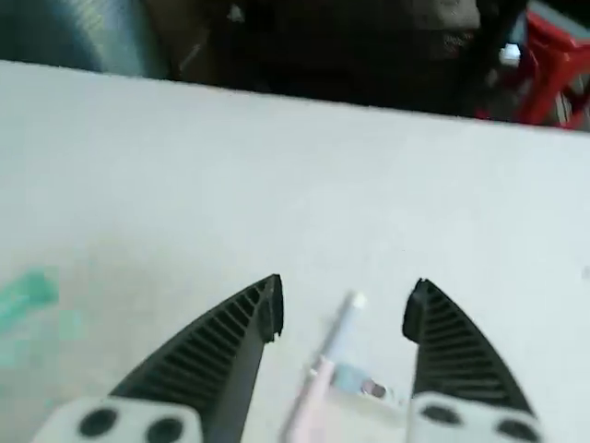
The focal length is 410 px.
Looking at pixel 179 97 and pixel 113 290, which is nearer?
pixel 113 290

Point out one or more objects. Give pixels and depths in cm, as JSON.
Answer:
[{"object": "cut-off pen", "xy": [331, 355], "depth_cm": 33.4}]

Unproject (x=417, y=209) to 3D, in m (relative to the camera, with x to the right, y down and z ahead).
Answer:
(0.112, -0.013, 0.411)

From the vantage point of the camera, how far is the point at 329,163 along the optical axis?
0.443 m

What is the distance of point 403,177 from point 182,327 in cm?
25.8

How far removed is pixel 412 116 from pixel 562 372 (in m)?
0.295

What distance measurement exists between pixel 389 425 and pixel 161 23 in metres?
1.074

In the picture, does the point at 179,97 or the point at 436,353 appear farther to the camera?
the point at 179,97

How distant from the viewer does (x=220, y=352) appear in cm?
9.4

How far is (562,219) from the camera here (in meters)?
0.406

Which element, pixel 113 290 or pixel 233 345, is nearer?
pixel 233 345

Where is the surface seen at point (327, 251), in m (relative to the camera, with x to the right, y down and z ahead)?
(0.022, 0.028, 0.385)

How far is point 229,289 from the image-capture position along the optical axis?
0.366m

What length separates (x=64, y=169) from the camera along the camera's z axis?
0.444 meters

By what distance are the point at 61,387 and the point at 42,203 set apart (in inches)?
7.51

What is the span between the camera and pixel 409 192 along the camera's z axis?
1.385ft

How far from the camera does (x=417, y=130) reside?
46.8 centimetres

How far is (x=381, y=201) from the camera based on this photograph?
41.6 cm
